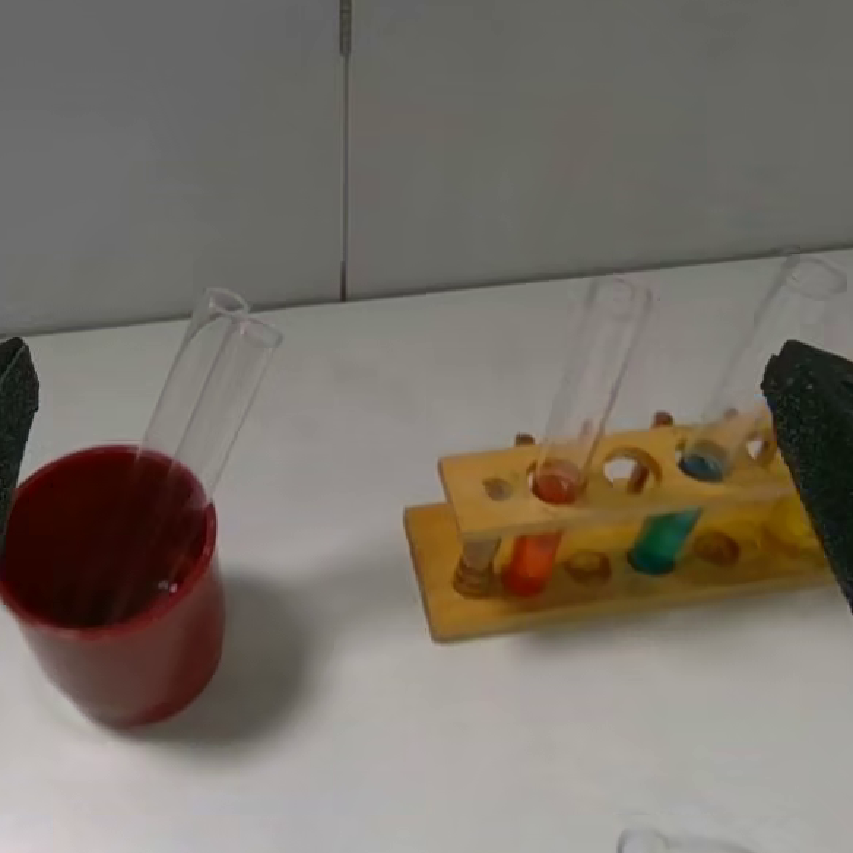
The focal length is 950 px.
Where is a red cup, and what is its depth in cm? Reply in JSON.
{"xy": [129, 666], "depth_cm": 34.1}
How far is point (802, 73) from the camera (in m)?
0.488
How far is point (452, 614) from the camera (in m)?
0.406
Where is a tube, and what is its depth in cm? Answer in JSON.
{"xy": [796, 308], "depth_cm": 52.6}
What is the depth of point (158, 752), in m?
0.380
